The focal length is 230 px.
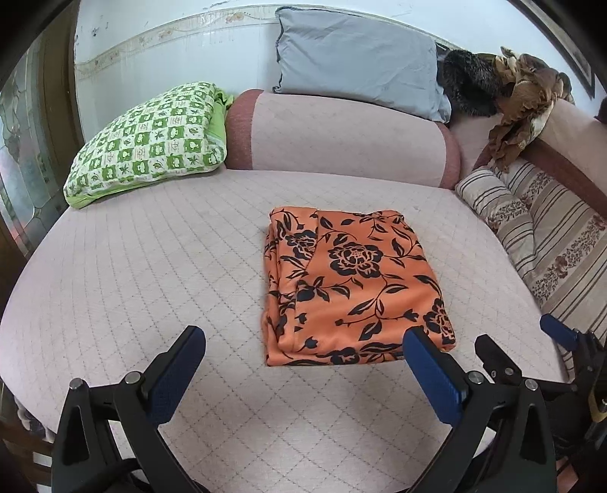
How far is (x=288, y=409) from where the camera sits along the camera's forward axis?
0.21m

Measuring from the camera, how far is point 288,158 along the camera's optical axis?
628 millimetres

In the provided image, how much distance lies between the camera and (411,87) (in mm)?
574

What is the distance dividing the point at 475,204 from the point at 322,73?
63.8 centimetres

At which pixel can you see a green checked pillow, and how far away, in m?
[148, 140], 0.436 m

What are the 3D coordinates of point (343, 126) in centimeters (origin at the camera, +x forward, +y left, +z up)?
(59.1, -12.2, 39.4)

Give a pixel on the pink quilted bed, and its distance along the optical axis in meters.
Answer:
[151,265], 0.336 meters

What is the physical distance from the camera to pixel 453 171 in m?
0.65

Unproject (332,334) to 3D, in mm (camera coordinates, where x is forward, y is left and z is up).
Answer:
(229, -31, -76)

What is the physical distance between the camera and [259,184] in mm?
553

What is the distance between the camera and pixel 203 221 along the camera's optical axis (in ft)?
1.41

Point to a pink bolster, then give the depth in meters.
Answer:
[341,140], 0.603 meters

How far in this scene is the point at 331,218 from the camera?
377 mm

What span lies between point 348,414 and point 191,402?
0.18 m

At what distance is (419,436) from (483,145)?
2.974ft

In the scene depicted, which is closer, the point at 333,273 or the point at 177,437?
the point at 177,437

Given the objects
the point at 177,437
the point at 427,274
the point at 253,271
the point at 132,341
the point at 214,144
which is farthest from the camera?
the point at 214,144

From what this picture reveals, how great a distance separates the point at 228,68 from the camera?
2.055ft

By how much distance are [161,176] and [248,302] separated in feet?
1.45

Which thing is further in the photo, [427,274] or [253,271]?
[253,271]
